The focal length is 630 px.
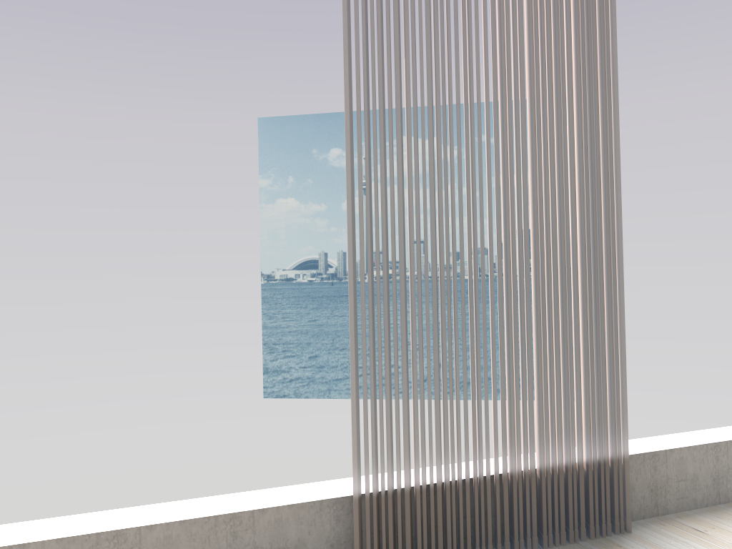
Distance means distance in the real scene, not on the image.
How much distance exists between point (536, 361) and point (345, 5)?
1.38m

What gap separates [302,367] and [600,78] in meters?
31.1

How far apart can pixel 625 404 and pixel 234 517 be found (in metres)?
1.47

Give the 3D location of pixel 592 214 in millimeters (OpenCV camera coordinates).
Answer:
(848, -223, 2370)

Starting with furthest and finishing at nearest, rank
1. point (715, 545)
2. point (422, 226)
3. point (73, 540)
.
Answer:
point (422, 226)
point (715, 545)
point (73, 540)

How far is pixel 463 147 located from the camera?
31.5 m

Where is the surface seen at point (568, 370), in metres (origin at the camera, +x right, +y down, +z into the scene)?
(0.74, 0.35, 2.30)

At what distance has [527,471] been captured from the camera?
2.23 metres

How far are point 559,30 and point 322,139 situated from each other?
102 feet

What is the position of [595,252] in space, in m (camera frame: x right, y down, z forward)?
(0.85, -0.08, 2.36)

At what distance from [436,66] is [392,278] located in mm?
737

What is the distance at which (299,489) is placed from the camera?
2165 millimetres

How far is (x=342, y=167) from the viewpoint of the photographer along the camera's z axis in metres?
32.5

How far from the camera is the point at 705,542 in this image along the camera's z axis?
2.28 metres

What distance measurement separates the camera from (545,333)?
2272 mm

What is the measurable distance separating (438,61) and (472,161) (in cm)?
36

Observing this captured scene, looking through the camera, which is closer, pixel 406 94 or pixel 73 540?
pixel 73 540

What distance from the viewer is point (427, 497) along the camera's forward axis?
219 cm

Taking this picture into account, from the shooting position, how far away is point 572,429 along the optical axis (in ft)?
7.57

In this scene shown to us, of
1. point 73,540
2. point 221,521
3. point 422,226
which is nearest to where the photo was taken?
point 73,540

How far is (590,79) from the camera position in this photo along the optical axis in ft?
7.77

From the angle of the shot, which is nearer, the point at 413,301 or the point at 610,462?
the point at 413,301

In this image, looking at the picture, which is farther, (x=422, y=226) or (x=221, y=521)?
(x=422, y=226)
